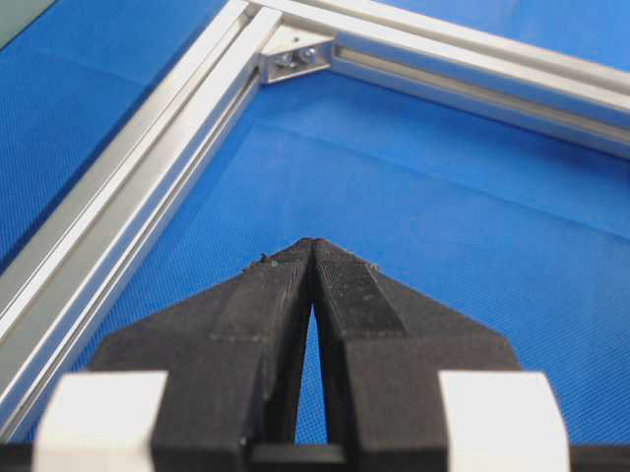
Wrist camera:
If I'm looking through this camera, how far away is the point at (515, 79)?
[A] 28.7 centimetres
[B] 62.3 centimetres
[A] 28.7 centimetres
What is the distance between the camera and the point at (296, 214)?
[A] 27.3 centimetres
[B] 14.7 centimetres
[A] 27.3 centimetres
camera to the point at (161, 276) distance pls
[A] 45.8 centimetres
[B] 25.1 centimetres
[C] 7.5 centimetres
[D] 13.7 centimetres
[B] 25.1 centimetres
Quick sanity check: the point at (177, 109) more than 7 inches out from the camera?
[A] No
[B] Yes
[B] Yes
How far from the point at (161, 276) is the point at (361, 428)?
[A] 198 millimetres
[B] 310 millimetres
[A] 198 millimetres
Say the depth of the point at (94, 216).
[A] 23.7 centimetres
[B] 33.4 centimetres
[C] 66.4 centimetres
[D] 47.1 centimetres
[A] 23.7 centimetres
